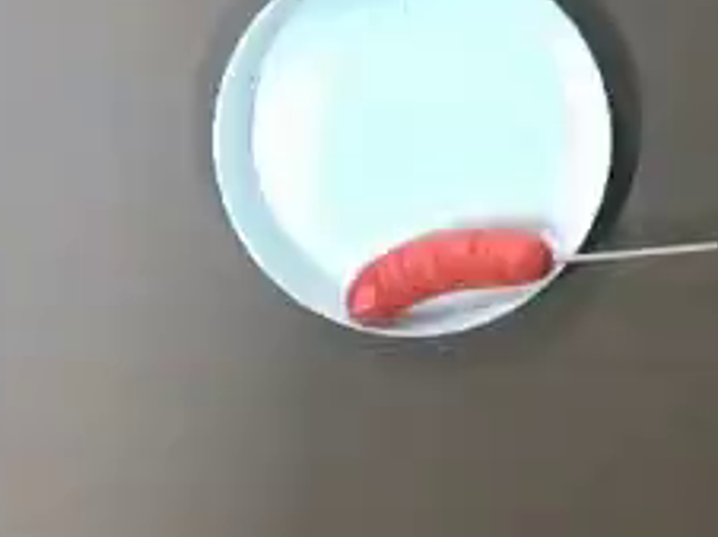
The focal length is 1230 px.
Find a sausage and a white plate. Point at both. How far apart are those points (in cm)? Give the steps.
Sausage: at (430, 265), depth ≈ 56.8 cm
White plate: at (414, 90), depth ≈ 58.1 cm
Offset in the image plane ≈ 8.1 cm
Depth offset = 58.1 − 56.8 = 1.3 cm
Straight-line distance = √(offset in the image plane² + depth offset²) = √(8.1² + 1.3²) = 8.2 cm
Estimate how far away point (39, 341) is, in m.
0.61
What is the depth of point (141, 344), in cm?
61.1
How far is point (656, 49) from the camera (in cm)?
57.7
